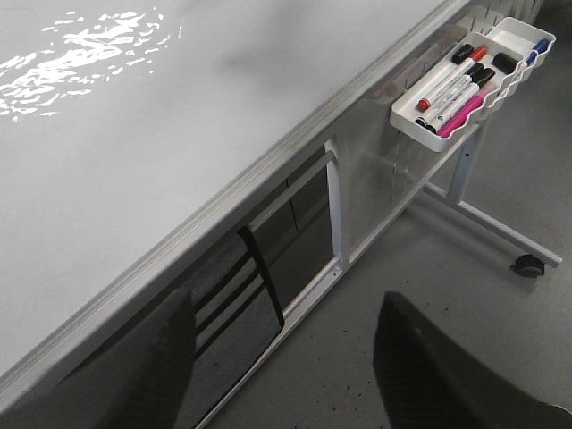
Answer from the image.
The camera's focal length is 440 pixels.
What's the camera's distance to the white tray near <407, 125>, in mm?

Approx. 558 millimeters

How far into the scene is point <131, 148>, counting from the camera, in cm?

Approx. 30 centimeters

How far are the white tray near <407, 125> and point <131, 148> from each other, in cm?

Approx. 37 centimeters

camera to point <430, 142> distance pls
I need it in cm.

Approx. 55 centimeters

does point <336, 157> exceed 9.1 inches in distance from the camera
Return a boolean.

True

